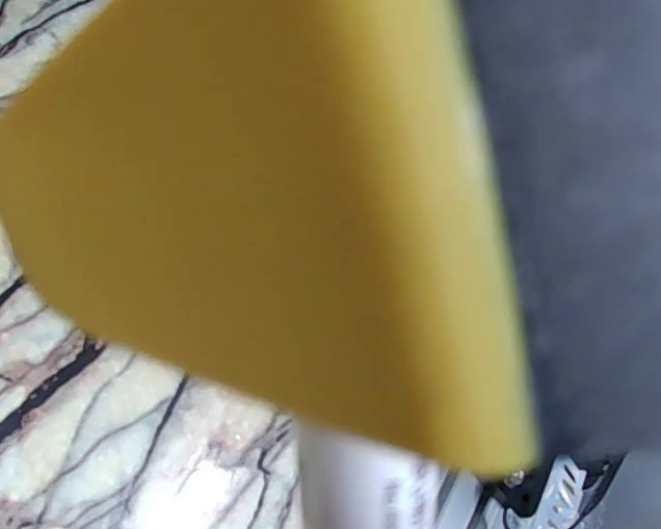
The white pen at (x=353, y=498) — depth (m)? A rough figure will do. 0.07 m
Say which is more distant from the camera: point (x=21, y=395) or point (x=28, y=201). point (x=21, y=395)
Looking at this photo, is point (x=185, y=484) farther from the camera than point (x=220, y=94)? yes
